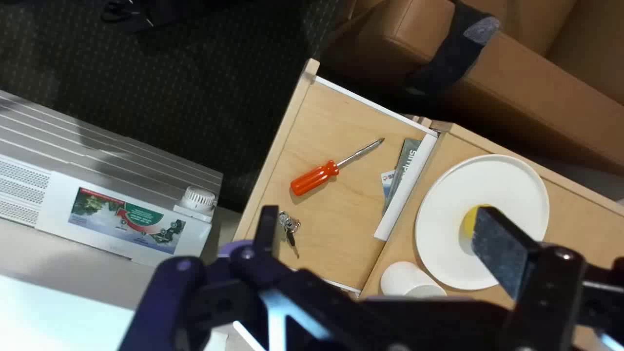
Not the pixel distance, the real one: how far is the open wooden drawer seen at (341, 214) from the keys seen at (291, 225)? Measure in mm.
About 97 mm.
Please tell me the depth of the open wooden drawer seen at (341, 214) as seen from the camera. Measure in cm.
About 67.3 cm.
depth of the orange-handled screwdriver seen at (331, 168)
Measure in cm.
About 62.3 cm.
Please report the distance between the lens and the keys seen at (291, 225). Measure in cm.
About 65.4 cm.
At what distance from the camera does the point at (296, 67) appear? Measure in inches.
About 49.9 in.
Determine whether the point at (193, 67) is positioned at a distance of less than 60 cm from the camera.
No.
